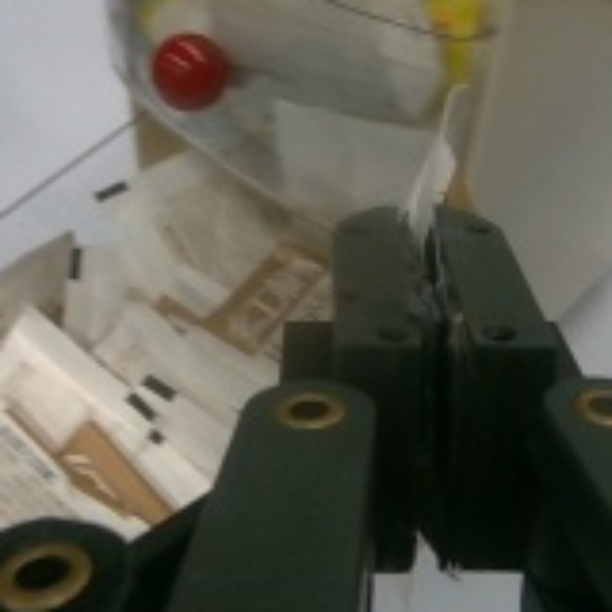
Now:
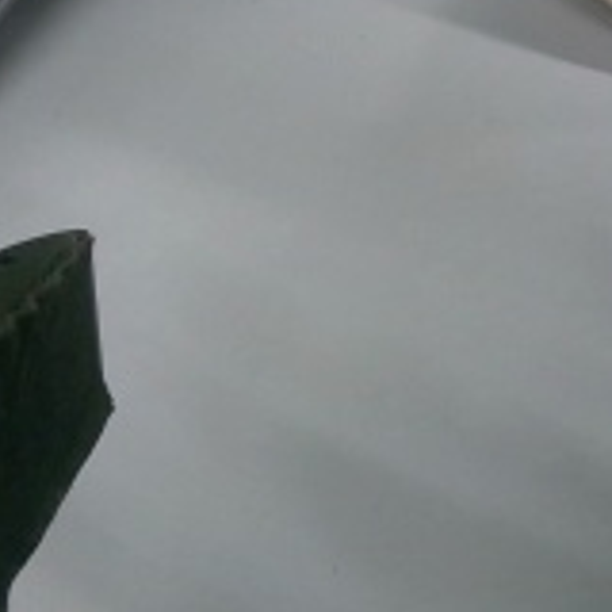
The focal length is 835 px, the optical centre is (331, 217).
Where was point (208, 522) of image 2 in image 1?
out of view
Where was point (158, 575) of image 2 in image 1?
out of view
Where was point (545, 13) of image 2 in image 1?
out of view
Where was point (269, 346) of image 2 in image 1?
out of view
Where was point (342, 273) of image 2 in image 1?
out of view
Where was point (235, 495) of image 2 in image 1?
out of view
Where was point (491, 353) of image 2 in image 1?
out of view
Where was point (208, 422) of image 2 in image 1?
out of view
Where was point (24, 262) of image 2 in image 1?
on the gripper
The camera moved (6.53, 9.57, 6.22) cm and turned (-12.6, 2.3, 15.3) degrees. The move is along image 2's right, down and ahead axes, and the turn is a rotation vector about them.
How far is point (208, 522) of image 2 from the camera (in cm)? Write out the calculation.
In image 1: out of view, so can't triangulate
Estimated depth ≈ 12.3 cm
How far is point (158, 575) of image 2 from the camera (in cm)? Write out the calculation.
In image 1: out of view, so can't triangulate
Estimated depth ≈ 11.9 cm
